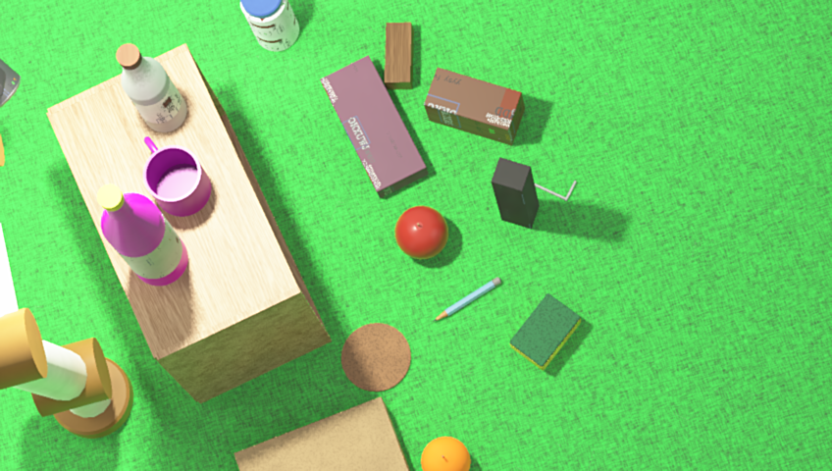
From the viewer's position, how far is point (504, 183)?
3380mm

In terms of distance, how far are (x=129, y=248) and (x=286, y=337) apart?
1.274ft

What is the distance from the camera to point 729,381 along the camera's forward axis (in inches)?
136.77

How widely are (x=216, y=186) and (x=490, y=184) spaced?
1.511 ft

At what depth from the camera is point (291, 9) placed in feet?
11.88

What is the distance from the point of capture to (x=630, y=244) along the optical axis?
3.54m

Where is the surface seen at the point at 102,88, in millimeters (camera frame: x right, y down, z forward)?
(-429, -201, 3378)

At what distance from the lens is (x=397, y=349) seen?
3534 mm

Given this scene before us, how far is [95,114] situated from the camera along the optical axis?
11.056 feet

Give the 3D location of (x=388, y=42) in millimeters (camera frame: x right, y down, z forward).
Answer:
(-41, -283, 3627)

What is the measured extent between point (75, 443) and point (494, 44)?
2.768 feet

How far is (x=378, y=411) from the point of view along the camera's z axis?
3.47 meters

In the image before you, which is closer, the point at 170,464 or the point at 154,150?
the point at 154,150

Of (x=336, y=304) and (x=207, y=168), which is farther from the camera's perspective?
(x=336, y=304)

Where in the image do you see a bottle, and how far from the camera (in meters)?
(141, 235), 3.103 meters

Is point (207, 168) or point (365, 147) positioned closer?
point (207, 168)

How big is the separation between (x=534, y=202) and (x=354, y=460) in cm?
44.6

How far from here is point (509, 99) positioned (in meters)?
3.54
